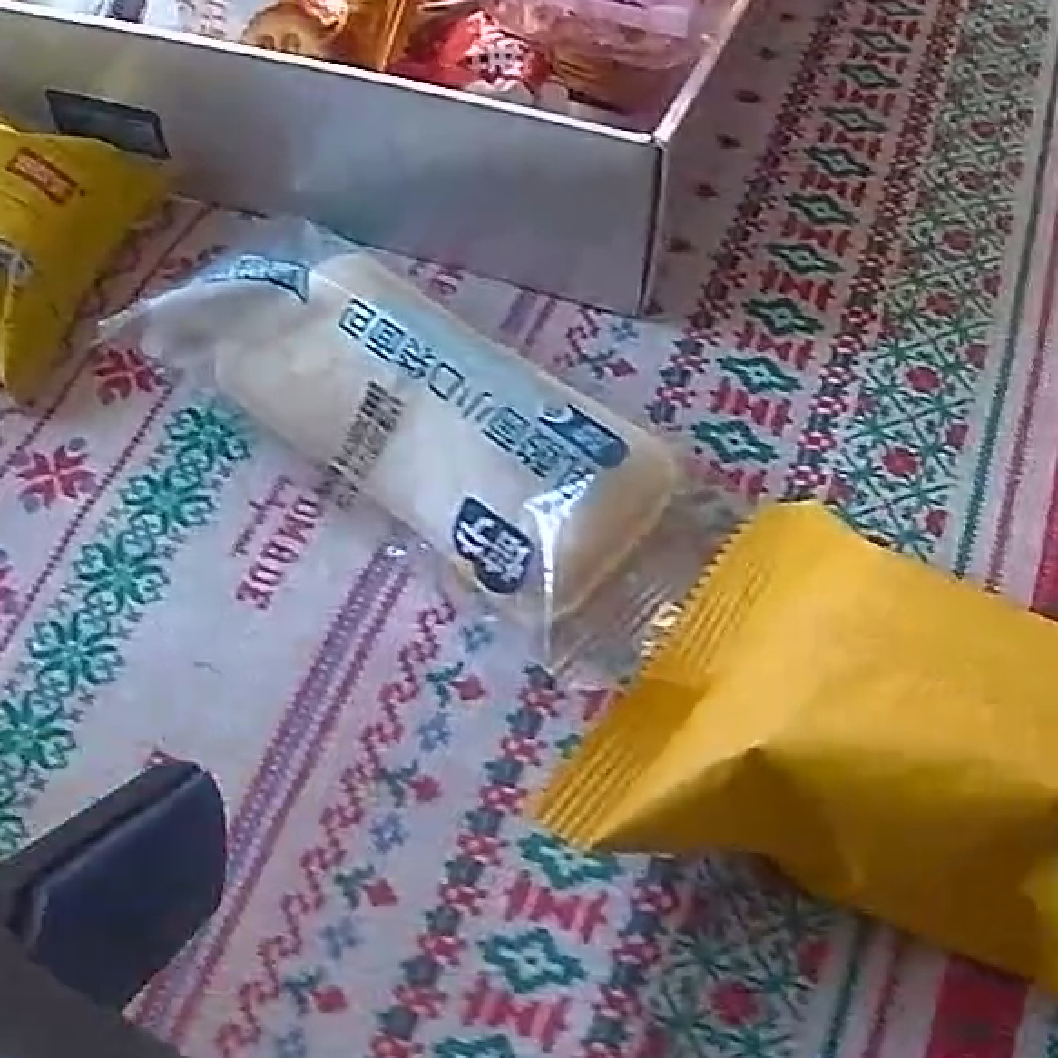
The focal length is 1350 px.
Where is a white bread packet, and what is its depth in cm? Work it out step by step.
Pixel: (543, 499)
Endpoints: (366, 499), (488, 336)
Apparent size = sqrt((488 - 366)**2 + (499 - 336)**2) = 204 px
Actual size ~ 3.6 cm
Depth = focal length * actual size / apparent size = 1350 * 3.6 / 204 = 23.8 cm
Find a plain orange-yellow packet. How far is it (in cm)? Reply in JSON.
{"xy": [844, 714], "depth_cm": 17.9}
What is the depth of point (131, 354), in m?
0.26
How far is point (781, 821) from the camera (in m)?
0.19
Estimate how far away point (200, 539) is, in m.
0.23
